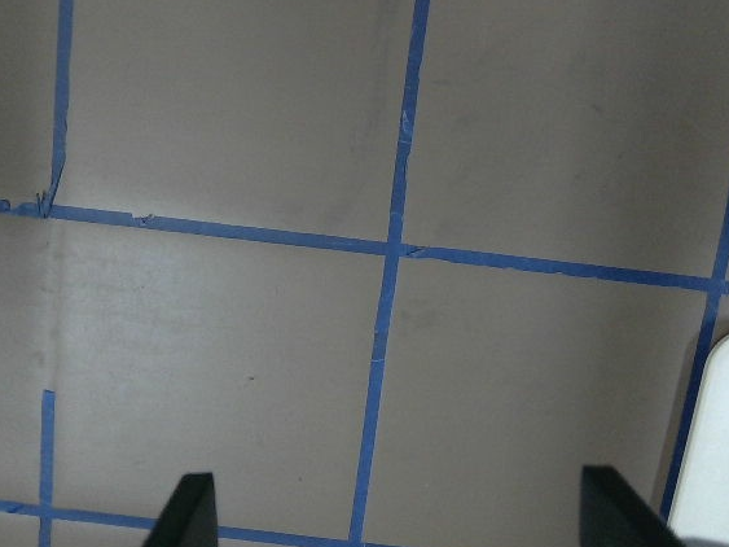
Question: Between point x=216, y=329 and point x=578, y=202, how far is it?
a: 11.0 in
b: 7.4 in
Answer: a

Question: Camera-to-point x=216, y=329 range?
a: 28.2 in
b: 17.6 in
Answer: b

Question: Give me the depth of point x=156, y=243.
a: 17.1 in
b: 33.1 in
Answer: a

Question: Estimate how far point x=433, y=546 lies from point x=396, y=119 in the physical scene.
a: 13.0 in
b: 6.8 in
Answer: a

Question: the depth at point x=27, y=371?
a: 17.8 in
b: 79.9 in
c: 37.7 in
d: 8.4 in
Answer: a

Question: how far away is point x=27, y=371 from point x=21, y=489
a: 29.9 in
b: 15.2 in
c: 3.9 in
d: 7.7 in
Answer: c

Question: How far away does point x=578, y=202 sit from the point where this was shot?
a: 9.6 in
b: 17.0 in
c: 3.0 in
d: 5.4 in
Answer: b

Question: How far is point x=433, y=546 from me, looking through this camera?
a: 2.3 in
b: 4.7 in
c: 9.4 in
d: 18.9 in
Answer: d

